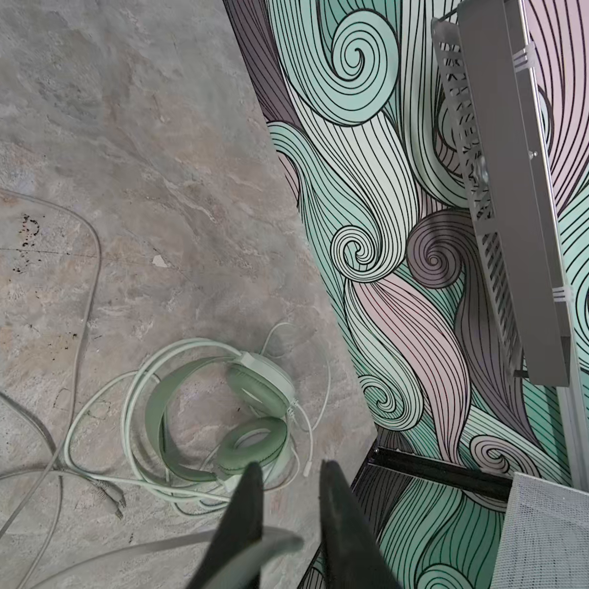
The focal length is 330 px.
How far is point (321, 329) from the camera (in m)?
0.688
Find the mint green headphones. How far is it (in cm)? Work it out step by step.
Location: (256, 379)
Endpoints: (146, 410), (286, 424)
Span in the image = sqrt((286 - 146)^2 + (424 - 410)^2) = 141 px
Real span ≈ 18.8 cm
Depth = focal length * real span / span in the image = 330 * 18.8 / 141 = 44.0 cm
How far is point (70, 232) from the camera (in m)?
0.374
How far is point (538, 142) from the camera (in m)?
0.399
